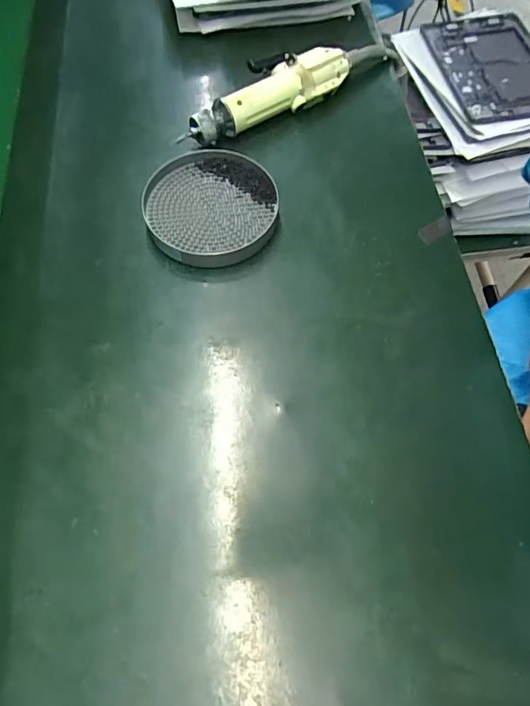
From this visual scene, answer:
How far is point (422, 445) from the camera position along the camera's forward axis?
0.33 metres

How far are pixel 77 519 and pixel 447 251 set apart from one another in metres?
0.35

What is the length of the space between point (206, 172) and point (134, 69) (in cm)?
16.5

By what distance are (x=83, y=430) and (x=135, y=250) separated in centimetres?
15.6

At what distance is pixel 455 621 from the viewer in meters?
0.28

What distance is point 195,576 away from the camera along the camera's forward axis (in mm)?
290

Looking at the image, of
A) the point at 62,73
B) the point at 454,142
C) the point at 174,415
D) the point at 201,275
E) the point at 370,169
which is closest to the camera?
the point at 174,415

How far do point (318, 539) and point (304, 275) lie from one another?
0.673ft

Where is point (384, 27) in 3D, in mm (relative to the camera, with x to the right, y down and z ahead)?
(262, -719, 1027)

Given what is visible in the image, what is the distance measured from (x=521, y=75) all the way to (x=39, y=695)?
0.93 m

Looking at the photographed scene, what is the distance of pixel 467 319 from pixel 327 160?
198 millimetres

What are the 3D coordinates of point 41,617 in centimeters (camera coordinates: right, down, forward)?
(-13.4, 15.9, 27.9)

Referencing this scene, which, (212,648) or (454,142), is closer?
(212,648)

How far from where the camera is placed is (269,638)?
0.28 m

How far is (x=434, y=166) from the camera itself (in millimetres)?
700

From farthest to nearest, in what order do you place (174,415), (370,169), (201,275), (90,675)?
1. (370,169)
2. (201,275)
3. (174,415)
4. (90,675)

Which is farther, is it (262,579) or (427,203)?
(427,203)

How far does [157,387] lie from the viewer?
343 millimetres

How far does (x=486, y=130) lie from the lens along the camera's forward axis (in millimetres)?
653

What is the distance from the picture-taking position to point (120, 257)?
1.271ft

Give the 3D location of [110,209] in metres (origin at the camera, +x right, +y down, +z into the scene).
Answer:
(-0.131, -0.122, 0.397)

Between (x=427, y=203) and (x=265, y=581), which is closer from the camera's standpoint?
(x=265, y=581)

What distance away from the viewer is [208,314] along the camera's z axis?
36.8 centimetres
